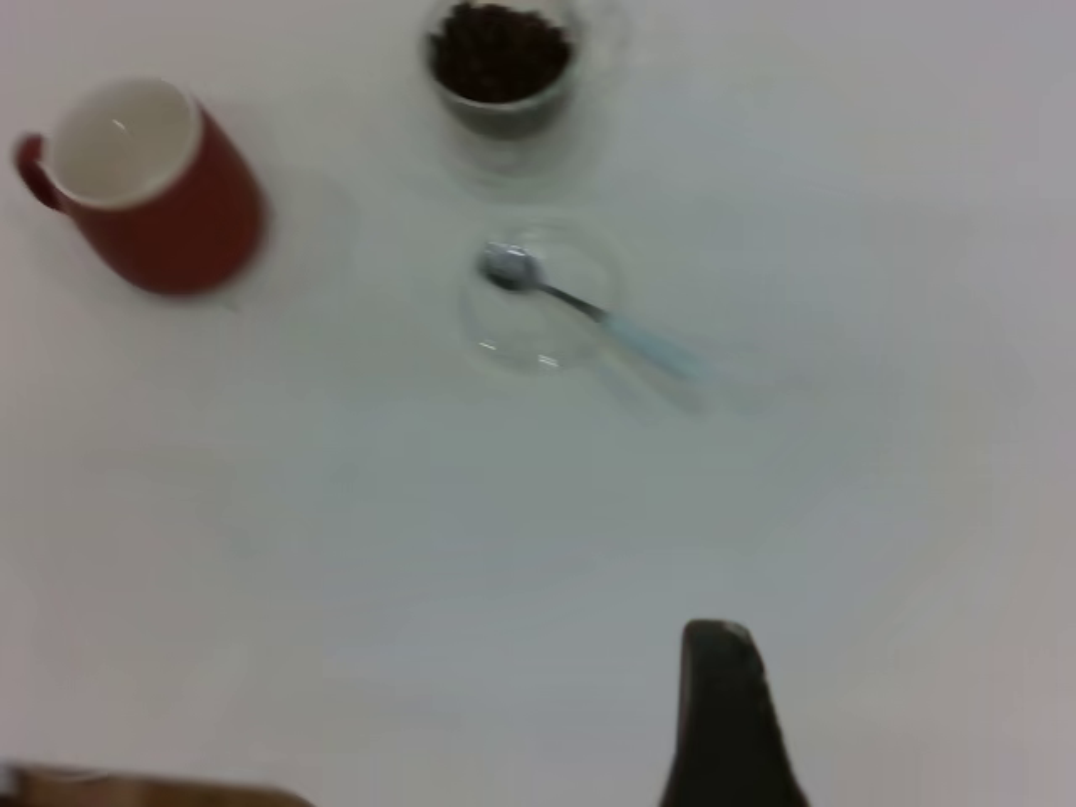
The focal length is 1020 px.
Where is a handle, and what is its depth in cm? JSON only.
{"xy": [27, 152], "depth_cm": 55.7}
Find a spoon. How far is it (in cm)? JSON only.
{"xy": [510, 268], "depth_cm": 55.2}
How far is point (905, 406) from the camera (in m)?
0.510
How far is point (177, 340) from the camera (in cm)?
56.0
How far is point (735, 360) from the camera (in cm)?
52.7
